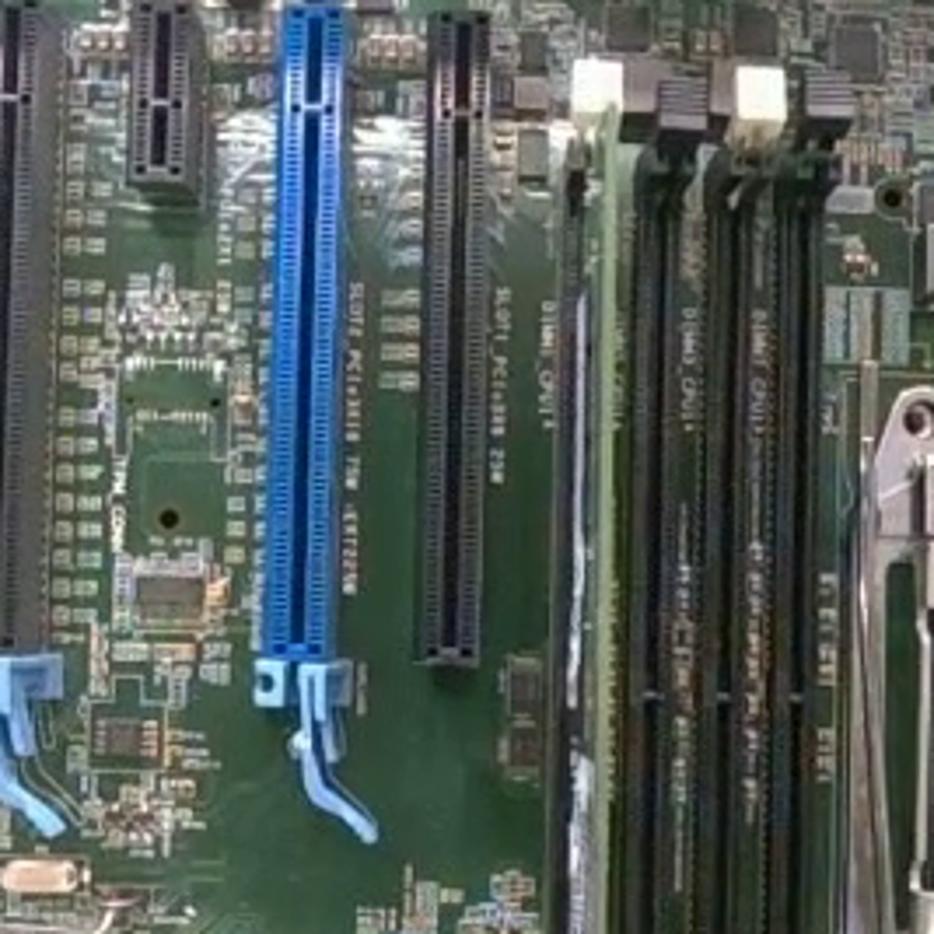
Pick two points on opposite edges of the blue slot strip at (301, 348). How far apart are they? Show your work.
True size ≈ 10.8 cm
Edges: (290, 8), (317, 802)
Size in pixels = √((317 - 290)² + (802 - 8)²) = 794 px
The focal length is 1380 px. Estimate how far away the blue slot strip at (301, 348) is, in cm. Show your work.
Depth = focal length · true size / size in pixels = 1380 · 10.8 / 794 = 18.8 cm
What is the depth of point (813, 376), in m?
0.197
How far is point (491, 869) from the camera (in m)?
0.196
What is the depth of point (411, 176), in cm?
19.8
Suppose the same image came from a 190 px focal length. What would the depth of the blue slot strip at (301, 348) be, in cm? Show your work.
Depth = focal length · true size / size in pixels = 190 · 10.8 / 794 = 2.6 cm
